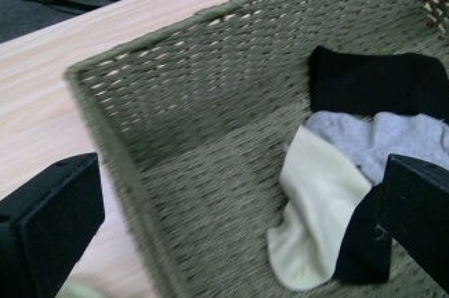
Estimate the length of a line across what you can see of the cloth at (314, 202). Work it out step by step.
Actual size ≈ 12.1 cm
Endpoints: (280, 281), (337, 151)
Apparent size = sqrt((337 - 280)^2 + (281 - 151)^2) = 142 px
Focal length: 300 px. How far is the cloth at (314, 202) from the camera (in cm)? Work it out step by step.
Depth = focal length * actual size / apparent size = 300 * 12.1 / 142 = 25.6 cm
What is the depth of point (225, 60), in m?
0.258
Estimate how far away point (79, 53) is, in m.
0.337
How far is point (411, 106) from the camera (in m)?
0.298
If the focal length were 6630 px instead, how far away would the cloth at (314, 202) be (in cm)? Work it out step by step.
Depth = focal length * actual size / apparent size = 6630 * 12.1 / 142 = 565.0 cm
